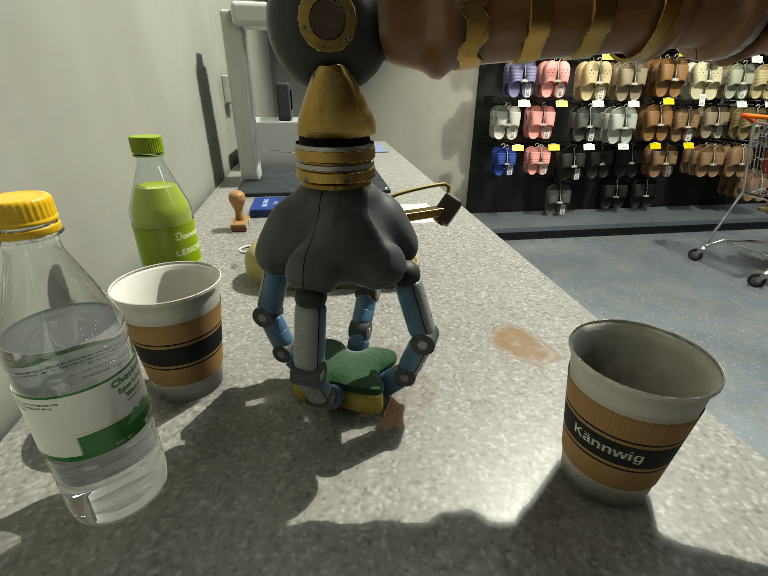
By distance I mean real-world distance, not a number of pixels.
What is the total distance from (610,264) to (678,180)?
165.9cm

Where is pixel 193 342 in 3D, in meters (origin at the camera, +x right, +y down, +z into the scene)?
(-0.165, 0.047, 0.370)

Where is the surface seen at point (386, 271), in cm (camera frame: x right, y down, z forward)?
(0.2, -1.2, 30.6)

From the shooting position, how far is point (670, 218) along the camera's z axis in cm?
373.0

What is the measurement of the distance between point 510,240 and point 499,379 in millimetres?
3268

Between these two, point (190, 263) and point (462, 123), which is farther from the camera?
point (462, 123)

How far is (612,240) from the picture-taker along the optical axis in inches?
140.04

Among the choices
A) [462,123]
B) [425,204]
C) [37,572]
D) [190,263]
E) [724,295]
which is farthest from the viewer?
[462,123]

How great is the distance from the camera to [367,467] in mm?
335

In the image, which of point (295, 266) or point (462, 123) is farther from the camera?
point (462, 123)

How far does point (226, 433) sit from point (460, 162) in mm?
3559

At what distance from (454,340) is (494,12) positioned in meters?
0.331

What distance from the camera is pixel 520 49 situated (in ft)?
0.927

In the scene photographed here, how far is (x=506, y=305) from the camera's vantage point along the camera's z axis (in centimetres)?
57.8

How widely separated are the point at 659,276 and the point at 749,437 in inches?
60.86

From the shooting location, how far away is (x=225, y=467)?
1.093ft

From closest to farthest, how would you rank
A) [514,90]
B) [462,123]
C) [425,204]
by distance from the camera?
[425,204], [514,90], [462,123]

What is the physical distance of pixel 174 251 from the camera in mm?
477

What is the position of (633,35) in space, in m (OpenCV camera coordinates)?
(0.164, -0.166, 0.282)

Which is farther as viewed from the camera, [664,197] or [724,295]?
[664,197]

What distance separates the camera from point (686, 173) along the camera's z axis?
13.040 feet

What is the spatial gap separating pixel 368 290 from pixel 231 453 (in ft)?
0.636

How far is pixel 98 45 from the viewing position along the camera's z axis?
568mm
